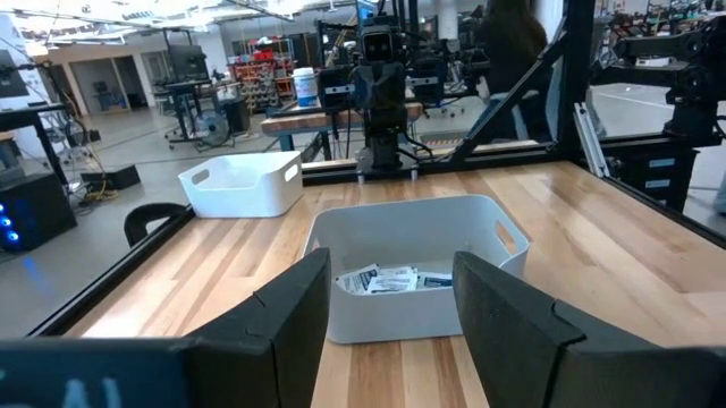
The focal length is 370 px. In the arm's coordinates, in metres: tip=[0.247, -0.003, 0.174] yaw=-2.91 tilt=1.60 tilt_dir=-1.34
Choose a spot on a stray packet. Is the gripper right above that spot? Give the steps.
Stray packet: at (354, 281)
Going straight down, the gripper lands: below the picture
Offset right in the picture ≈ -0.043 m
Offset up in the picture ≈ 0.270 m
Picture right, in the arm's axes = (cos(yaw), sin(yaw)) = (cos(-2.91), sin(-2.91)) = (-0.973, -0.230)
Picture up, in the arm's axes = (-sin(yaw), cos(yaw)) = (0.230, -0.973)
Move = offset right × picture right + offset up × picture up = -0.043 × (-0.973, -0.230) + 0.270 × (0.230, -0.973) = (0.104, -0.253) m
New position = tip + move = (0.247, -0.003) + (0.104, -0.253) = (0.351, -0.256) m
Distance to move = √(0.104² + (-0.253)²) = 0.274 m
Lined up (within 0.02 m)? 0.274 ≥ 0.02, so no
